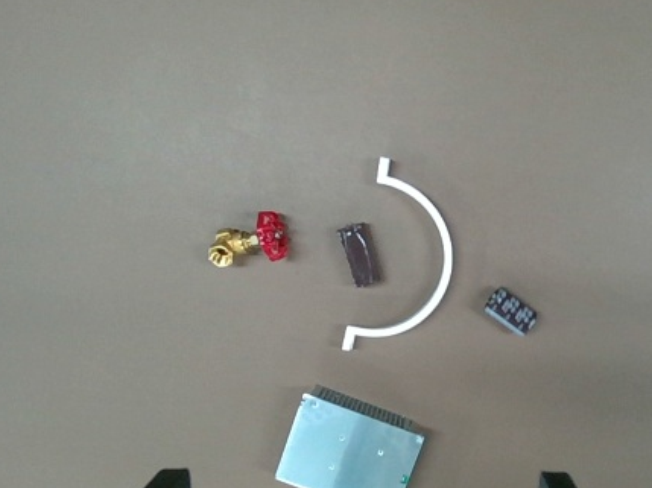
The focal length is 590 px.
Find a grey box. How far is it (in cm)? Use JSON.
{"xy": [351, 453], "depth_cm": 60.1}
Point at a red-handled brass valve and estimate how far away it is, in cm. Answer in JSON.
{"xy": [269, 237], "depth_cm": 57.2}
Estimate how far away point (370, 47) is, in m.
0.587
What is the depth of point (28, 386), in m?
0.646
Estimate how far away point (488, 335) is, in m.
0.617
